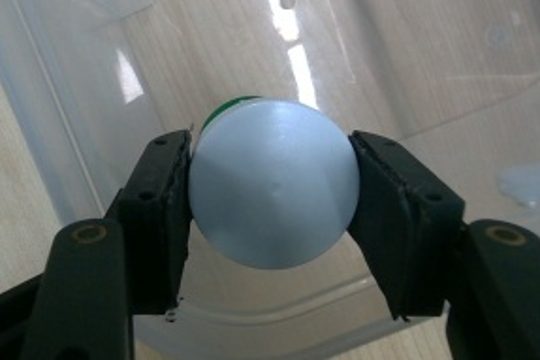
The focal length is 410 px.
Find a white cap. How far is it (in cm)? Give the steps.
Location: (275, 174)
Endpoints: (190, 183), (358, 183)
Size in the image = 358 − 190 = 168 px
Actual size ≈ 3.8 cm
Depth = focal length × actual size ÷ size in the image = 410 × 3.8 ÷ 168 = 9.3 cm
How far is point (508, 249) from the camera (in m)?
0.064
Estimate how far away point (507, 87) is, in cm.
17.4
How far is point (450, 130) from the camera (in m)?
0.175
